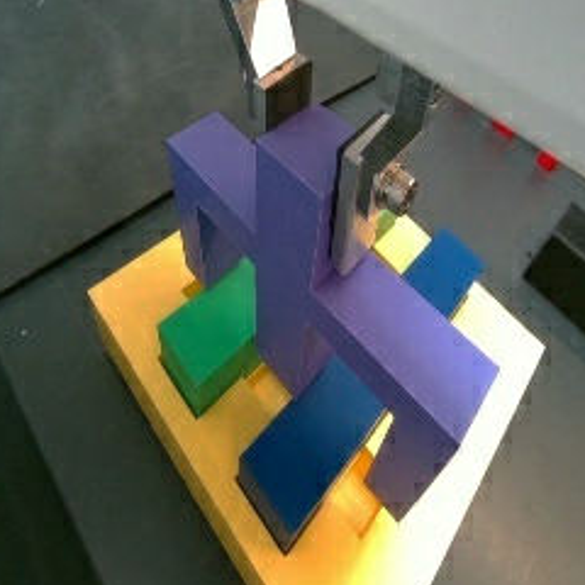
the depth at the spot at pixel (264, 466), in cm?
18.3

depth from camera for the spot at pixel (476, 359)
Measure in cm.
13.5

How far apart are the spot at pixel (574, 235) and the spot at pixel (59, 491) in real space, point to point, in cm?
50.0

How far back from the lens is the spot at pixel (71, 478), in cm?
24.0

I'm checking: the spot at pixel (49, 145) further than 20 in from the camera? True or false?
False.

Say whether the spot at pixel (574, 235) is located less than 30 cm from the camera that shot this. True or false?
False.

